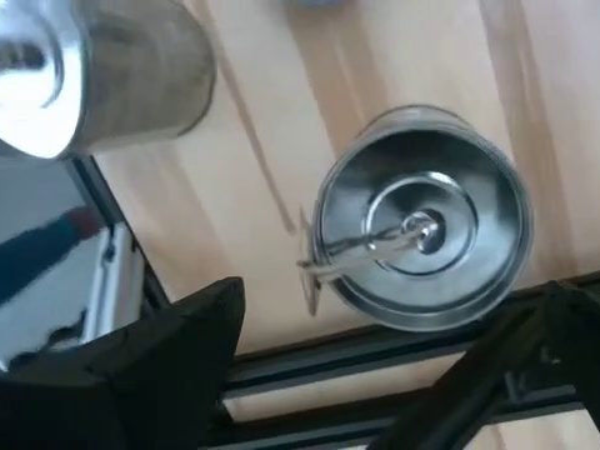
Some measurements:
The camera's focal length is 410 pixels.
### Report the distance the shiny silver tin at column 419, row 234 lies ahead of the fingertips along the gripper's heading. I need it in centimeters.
Around 3.5 cm

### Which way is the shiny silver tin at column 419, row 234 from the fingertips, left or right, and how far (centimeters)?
Right by 1.1 cm

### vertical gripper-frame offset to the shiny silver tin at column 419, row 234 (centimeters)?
Up by 0.4 cm

